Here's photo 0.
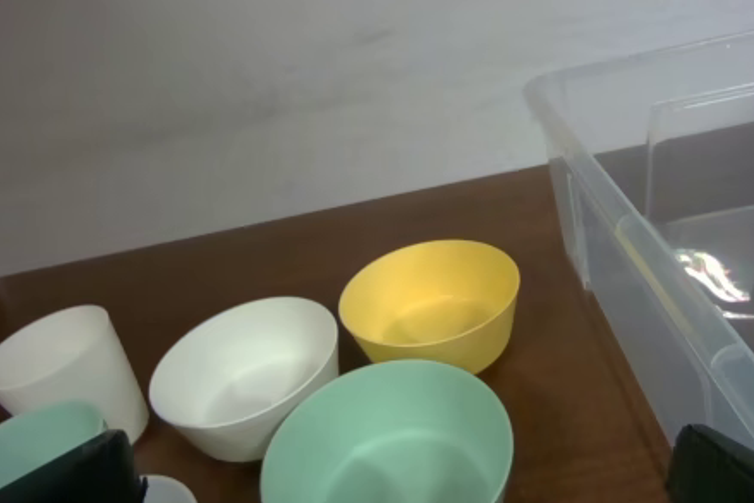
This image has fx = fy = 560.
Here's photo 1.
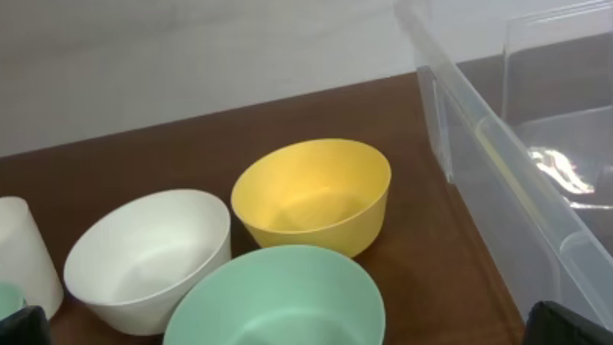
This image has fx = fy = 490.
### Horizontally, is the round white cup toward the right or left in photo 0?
Left

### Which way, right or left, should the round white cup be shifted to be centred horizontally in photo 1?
Right

